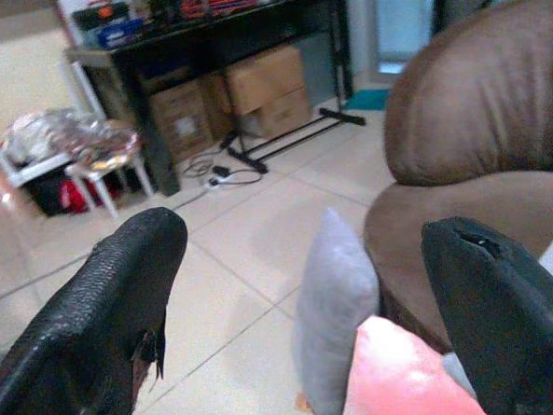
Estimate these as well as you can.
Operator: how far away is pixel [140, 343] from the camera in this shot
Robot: 73 mm
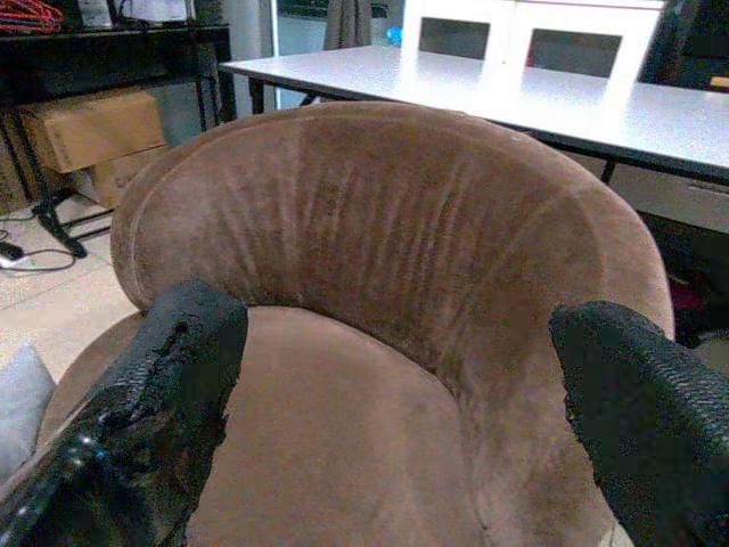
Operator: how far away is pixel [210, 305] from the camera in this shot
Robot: 85 mm
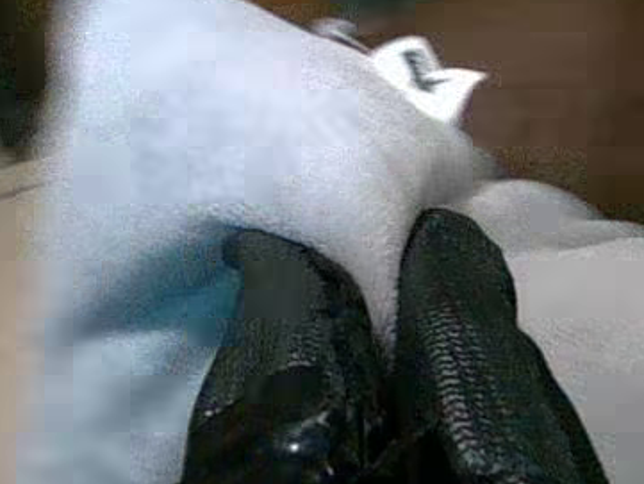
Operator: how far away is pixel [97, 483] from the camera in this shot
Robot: 108 mm
